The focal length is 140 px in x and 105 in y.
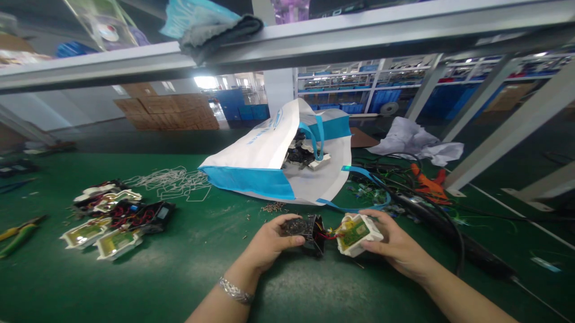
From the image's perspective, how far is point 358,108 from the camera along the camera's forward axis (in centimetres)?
471.1

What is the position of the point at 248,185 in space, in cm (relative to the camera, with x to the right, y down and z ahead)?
(-8.5, 8.3, 37.1)

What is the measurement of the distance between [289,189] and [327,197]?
189 mm

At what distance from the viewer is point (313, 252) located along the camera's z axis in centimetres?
26.3

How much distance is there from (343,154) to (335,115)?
7.10 inches

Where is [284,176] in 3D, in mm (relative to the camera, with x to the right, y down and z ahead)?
(6, 38, 269)

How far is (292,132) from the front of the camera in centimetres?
31.0

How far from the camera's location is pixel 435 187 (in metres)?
0.399

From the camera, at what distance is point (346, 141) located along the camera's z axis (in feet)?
1.618

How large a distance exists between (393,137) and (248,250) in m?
0.690

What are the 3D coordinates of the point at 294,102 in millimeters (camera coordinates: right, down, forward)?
(31, -189, 341)

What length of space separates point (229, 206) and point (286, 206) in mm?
167

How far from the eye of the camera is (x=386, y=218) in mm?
247

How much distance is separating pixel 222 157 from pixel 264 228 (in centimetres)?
28.8

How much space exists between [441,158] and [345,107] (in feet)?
16.222

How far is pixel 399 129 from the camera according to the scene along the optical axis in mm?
589

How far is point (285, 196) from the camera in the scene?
0.294 m

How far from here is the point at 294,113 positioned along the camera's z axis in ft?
1.109
